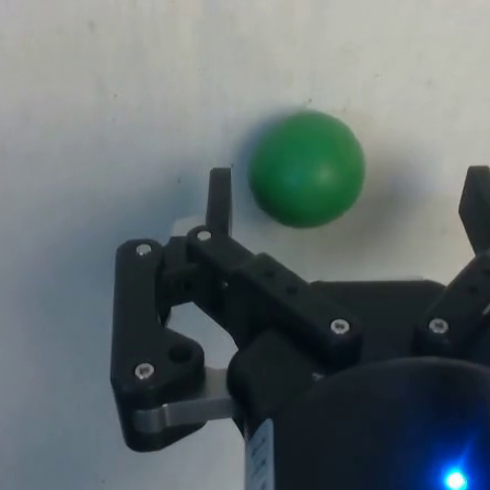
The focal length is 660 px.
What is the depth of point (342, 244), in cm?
30.1
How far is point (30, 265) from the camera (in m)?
0.29
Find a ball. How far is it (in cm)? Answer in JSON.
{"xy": [306, 168], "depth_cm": 23.5}
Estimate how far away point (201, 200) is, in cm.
28.2
